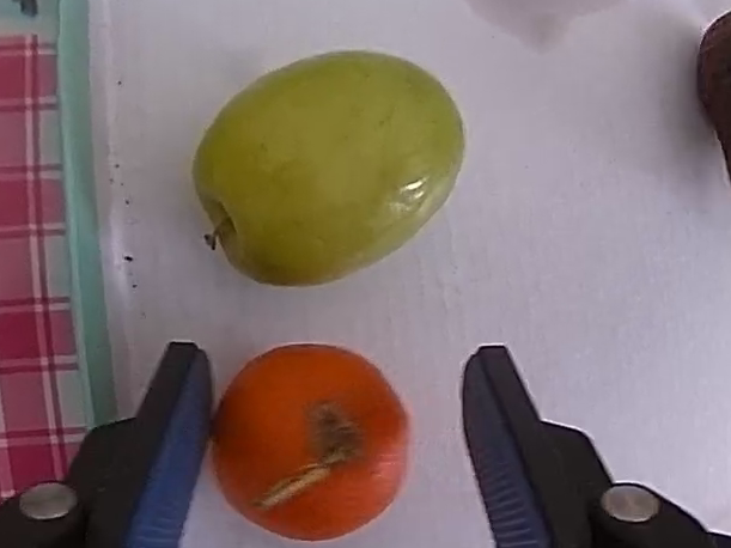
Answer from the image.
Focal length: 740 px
the green fruit at (340, 150), width
In mm, please. Answer in JSON.
Answer:
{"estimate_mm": 46}
